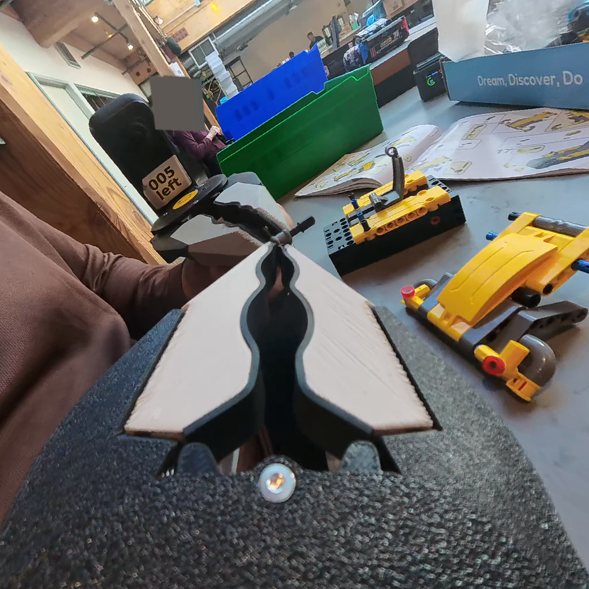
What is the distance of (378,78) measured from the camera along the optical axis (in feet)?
2.204

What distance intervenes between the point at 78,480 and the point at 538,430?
15.3 cm

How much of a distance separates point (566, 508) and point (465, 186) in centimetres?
25.0

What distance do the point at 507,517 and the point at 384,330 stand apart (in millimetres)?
44

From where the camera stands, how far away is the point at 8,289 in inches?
8.53

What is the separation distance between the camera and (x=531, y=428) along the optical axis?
13.3cm

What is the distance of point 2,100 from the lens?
2.002ft

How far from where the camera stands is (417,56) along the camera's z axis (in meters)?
0.546

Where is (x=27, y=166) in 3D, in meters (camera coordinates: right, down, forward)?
(-0.605, -0.292, 0.675)

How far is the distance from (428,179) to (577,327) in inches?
6.59

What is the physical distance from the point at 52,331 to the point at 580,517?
0.303 metres

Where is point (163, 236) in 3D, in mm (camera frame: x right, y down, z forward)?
(-97, -44, 227)

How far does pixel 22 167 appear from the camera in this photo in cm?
67.4

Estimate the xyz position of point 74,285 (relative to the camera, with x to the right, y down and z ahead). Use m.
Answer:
(-0.195, -0.010, 0.272)

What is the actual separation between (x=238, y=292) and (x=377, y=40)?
944 millimetres

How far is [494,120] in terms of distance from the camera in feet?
1.107

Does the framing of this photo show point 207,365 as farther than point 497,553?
Yes

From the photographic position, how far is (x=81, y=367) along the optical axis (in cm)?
23.7

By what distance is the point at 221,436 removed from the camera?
0.069 metres
